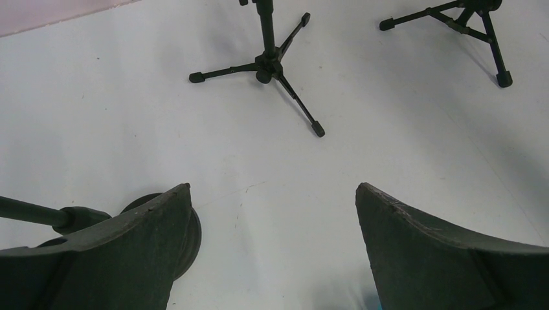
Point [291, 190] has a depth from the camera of 35.2 cm.
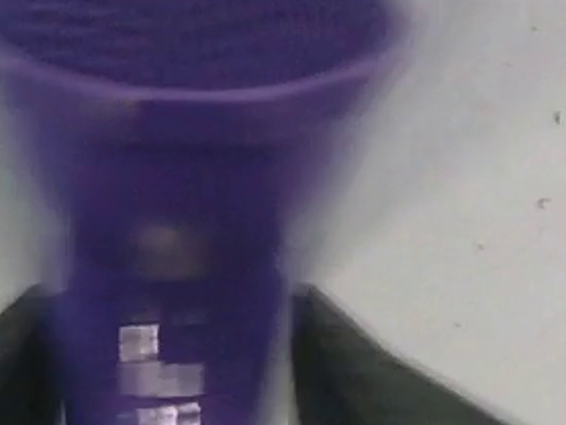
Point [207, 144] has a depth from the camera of 12.1 cm.
